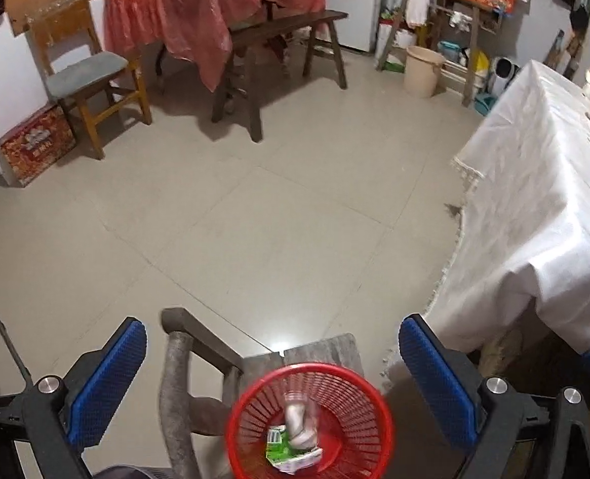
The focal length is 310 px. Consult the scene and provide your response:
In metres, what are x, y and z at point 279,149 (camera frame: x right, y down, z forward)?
(-0.062, -0.386, 1.298)

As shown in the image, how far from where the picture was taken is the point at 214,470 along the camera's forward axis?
0.571 m

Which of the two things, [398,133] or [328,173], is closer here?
[328,173]

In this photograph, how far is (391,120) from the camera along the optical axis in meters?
1.497

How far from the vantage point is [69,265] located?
892 millimetres

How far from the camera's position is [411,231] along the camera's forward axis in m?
1.054

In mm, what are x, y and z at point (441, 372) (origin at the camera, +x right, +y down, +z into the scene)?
(43, 38, 77)

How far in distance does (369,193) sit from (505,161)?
2.097 feet

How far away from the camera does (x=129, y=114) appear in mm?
1486

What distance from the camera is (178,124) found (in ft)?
4.624

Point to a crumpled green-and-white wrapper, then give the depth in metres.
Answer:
[290, 452], 0.406 metres

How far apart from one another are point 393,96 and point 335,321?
1.459m

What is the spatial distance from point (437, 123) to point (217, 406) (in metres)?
1.706

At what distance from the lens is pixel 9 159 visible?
3.214 ft

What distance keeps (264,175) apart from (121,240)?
0.589 meters

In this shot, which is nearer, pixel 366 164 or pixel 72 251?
pixel 72 251

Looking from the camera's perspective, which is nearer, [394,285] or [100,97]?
[394,285]

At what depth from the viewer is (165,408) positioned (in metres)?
0.268
